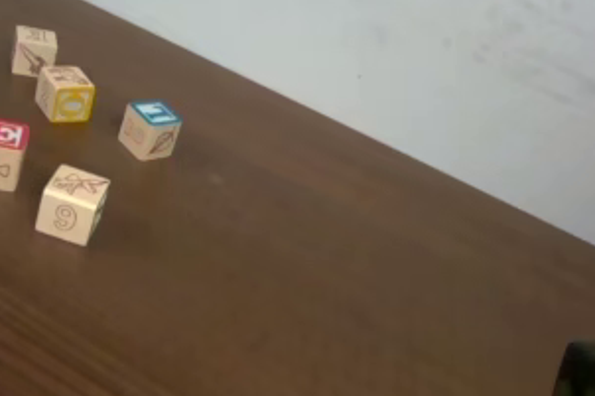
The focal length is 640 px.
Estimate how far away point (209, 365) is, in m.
0.321
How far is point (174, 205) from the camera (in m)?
0.426
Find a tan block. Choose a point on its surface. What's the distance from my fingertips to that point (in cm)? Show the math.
Where the fingertips would meet: pixel (243, 370), depth: about 9.5 cm
Tan block: pixel (73, 199), depth: about 35.0 cm
Forward = object depth - fingertip depth = 35.0 - 9.5 = 25.5 cm
Right of the fingertips: about -9.3 cm
Down from the fingertips: about 0.0 cm
Total distance = sqrt(forward^2 + right^2 + down^2) = sqrt(25.5^2 + (-9.3)^2 + 0.0^2) = 27.1 cm
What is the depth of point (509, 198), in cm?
61.1
